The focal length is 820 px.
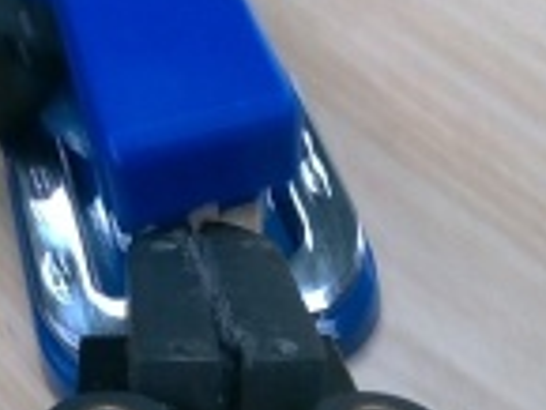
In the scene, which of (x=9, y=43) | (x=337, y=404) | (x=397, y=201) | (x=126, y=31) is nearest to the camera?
(x=337, y=404)

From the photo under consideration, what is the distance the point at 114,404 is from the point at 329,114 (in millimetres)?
109

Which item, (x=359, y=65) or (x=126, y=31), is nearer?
(x=126, y=31)

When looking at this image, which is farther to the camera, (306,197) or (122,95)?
(306,197)

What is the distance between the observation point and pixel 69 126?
139mm

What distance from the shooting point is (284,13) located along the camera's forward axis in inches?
7.31

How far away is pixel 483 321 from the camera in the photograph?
0.144m

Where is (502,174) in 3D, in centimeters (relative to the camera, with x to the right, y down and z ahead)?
(4.1, -0.5, 16.1)

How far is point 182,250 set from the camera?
3.72 inches

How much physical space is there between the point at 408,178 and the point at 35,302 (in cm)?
7.4

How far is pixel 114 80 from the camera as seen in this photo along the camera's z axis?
9.4 cm

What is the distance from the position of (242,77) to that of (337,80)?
0.082 m

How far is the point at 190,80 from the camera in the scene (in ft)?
0.310

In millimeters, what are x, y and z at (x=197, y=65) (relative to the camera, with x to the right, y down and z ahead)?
(-9, -16, 96)

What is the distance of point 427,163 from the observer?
0.533 ft

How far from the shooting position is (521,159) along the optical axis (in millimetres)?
163

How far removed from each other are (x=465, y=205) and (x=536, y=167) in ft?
0.053

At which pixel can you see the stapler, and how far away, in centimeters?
(144, 9), 10.3 centimeters
